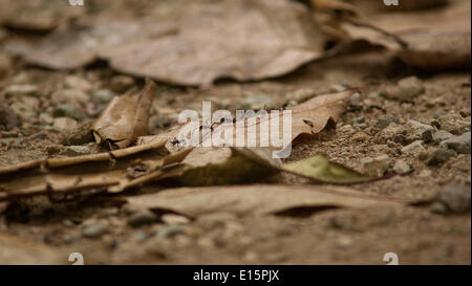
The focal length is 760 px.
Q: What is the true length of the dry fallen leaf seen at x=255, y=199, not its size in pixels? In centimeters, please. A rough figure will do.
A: 9
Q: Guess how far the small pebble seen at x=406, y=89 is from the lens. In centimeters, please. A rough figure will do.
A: 33
